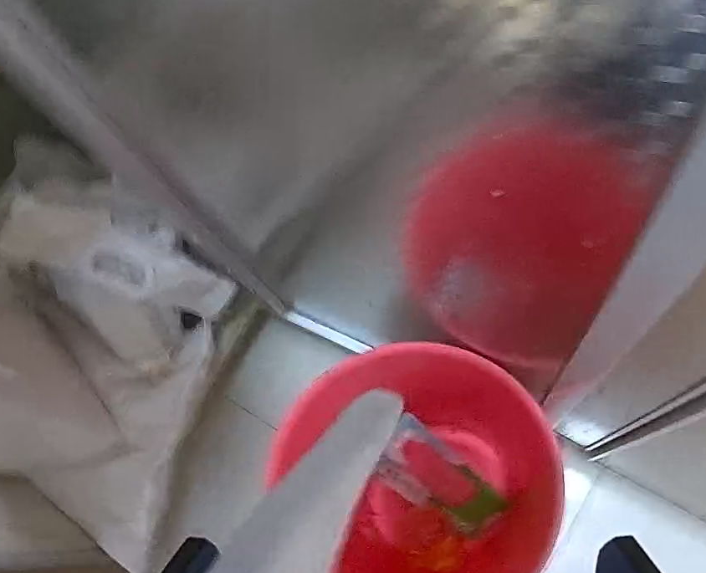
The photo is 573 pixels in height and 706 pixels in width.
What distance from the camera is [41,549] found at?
1.233ft

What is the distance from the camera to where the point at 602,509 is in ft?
1.398

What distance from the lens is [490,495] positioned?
1.387 feet

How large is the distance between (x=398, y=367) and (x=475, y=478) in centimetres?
14.6

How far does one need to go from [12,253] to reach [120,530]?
0.991ft

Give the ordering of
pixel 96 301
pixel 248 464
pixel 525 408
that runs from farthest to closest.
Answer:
pixel 248 464
pixel 96 301
pixel 525 408

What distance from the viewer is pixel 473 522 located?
16.76 inches

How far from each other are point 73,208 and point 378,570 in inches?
15.76

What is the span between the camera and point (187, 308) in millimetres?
460

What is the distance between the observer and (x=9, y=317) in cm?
36.3

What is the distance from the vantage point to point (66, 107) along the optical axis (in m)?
0.251

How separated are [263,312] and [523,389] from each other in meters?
0.344

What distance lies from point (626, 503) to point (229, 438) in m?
0.445

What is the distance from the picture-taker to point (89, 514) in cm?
44.5

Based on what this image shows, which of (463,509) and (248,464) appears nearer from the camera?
(463,509)

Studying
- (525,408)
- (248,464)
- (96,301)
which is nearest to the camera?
(525,408)

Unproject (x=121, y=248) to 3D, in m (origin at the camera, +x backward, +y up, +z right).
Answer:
(-0.398, 0.040, -0.194)

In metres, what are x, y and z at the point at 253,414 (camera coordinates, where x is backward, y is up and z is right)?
(-0.562, -0.142, -0.115)

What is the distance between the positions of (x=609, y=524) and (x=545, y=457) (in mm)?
185

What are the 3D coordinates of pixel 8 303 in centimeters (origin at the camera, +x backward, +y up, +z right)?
(-36.7, 0.4, -29.6)

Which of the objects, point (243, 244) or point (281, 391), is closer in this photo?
point (243, 244)

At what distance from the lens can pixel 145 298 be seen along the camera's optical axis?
42.3 centimetres
